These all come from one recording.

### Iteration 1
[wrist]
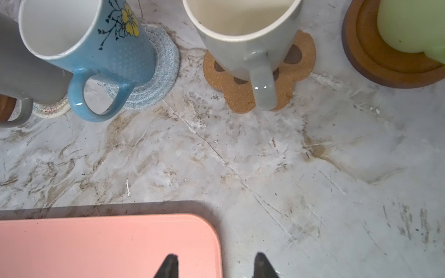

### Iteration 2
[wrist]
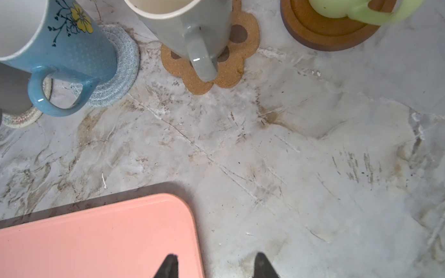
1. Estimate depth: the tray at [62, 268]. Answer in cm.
26.5
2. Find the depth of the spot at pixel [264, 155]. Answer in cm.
23.3
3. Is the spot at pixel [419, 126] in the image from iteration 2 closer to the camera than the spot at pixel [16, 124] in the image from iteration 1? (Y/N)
Y
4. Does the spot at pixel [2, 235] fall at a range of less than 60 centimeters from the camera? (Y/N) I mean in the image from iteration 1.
Y
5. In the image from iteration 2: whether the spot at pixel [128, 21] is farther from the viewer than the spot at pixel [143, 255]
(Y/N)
Y
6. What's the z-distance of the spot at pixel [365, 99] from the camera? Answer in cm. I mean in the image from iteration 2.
22.0
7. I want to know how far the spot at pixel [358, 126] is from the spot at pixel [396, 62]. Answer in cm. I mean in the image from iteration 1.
6.1
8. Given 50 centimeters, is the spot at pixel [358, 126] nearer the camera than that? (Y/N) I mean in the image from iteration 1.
Y
